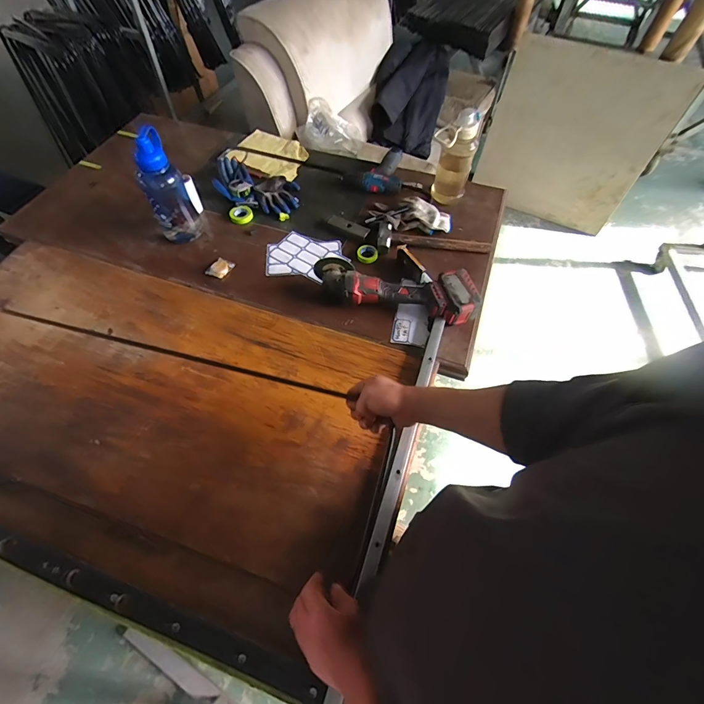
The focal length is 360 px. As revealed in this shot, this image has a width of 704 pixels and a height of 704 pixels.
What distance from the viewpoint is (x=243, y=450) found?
0.735 metres

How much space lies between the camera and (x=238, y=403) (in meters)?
0.784

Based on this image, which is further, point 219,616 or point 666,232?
point 666,232

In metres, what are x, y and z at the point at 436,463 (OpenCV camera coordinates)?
(0.335, 0.443, 1.441)

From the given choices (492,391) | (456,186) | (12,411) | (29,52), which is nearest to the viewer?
(492,391)

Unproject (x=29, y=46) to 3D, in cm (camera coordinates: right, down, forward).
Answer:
(-144.5, -137.1, 162.5)

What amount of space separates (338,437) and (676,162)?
238.7cm

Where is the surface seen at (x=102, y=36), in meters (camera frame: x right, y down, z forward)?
(-1.199, -1.512, 1.737)

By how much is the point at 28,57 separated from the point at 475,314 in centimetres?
230.2

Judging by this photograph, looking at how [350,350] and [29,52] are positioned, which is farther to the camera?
[29,52]

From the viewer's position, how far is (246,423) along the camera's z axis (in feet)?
2.499

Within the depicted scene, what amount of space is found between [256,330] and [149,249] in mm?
430

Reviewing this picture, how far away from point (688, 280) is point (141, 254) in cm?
269.2

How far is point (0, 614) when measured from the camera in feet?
3.929

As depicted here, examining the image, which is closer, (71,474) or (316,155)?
(71,474)

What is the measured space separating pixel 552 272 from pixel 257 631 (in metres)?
2.083

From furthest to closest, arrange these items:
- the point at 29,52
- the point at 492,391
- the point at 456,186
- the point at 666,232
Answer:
1. the point at 666,232
2. the point at 29,52
3. the point at 456,186
4. the point at 492,391

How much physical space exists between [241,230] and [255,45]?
3.680 ft

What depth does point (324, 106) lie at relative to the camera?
5.485 feet

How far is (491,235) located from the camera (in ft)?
3.626

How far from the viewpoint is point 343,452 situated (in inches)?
28.80

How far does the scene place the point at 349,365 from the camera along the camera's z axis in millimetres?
830

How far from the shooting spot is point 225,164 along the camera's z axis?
117.6cm
